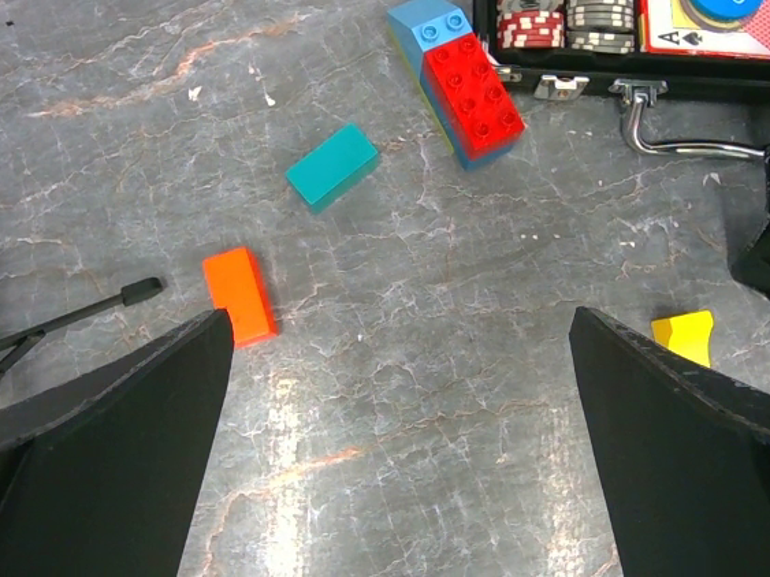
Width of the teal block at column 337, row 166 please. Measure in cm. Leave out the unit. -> 3.0
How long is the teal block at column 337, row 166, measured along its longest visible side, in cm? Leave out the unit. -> 5.0
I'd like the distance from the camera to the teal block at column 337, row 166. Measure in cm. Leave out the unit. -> 34.1
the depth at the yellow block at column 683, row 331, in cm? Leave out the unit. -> 33.4
